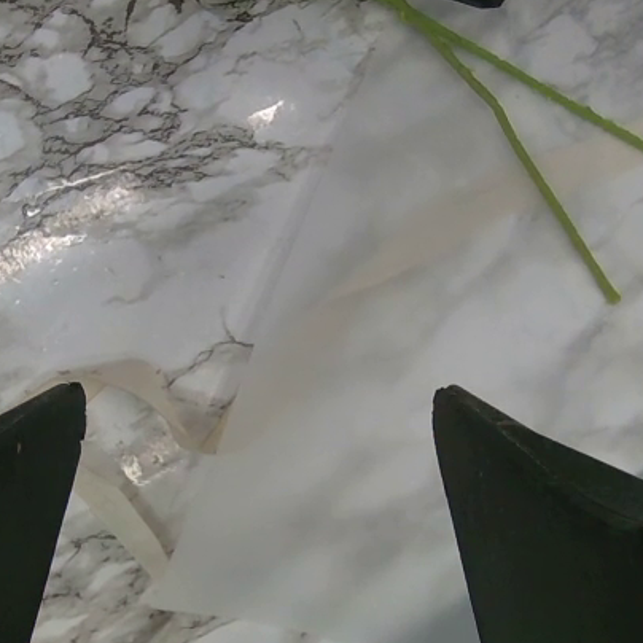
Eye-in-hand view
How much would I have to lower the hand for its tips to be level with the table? approximately 173 mm
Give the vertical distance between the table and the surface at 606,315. approximately 0 mm
